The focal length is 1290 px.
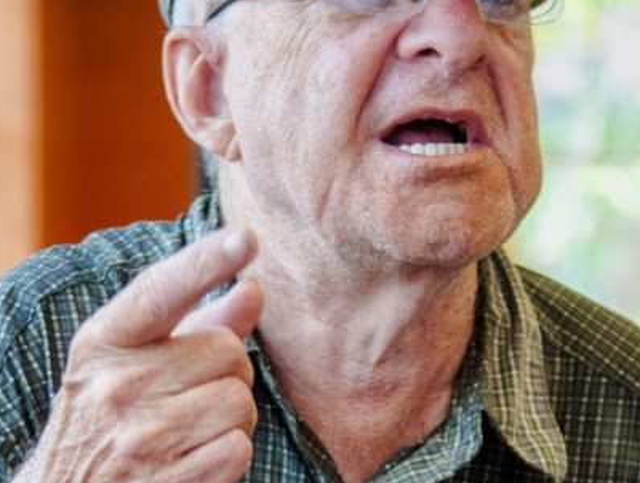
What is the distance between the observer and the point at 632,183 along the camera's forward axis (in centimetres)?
685

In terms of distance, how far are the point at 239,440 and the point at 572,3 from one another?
6258 millimetres

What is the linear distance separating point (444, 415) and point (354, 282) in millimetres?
168

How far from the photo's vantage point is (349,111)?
3.53 ft

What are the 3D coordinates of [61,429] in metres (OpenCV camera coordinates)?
(-0.18, 0.13, 0.92)

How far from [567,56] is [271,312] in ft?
19.8

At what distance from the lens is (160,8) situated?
134cm

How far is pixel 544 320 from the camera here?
1.30m

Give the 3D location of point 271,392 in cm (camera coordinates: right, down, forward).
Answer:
(-4, 14, 117)

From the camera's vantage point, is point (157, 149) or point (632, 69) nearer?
point (632, 69)

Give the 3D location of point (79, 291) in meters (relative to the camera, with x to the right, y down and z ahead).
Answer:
(-0.22, 0.05, 1.21)

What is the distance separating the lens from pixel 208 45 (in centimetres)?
121

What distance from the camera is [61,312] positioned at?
119 cm

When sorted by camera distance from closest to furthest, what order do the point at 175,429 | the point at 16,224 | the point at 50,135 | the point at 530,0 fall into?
1. the point at 175,429
2. the point at 530,0
3. the point at 16,224
4. the point at 50,135

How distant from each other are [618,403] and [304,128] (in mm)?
416

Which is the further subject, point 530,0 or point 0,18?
point 0,18

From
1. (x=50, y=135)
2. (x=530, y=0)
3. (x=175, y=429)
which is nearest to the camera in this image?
(x=175, y=429)

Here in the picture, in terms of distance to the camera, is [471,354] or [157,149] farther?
[157,149]

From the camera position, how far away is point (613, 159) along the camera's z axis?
684cm

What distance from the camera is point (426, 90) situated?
1.07 meters

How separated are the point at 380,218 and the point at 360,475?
262 mm

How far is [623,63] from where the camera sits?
22.3 feet

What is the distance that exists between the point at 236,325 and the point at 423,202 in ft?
0.72
